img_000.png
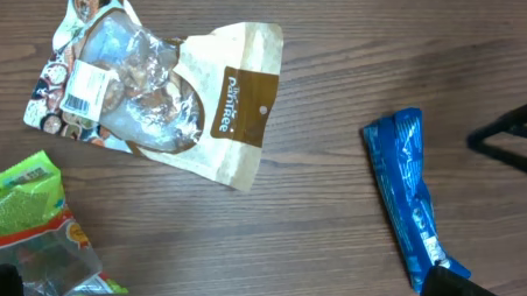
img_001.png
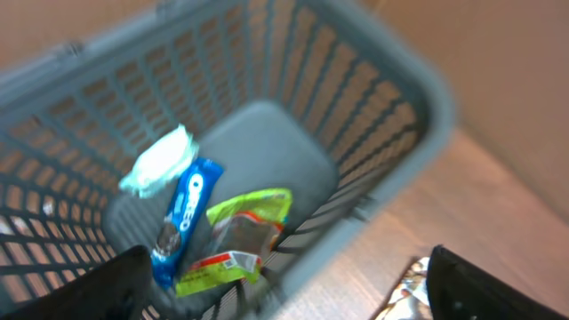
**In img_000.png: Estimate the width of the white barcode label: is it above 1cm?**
yes

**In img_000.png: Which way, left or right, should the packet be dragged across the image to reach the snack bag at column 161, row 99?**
left

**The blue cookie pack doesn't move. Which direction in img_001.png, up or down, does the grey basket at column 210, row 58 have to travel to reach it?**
down

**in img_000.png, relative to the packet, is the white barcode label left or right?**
left

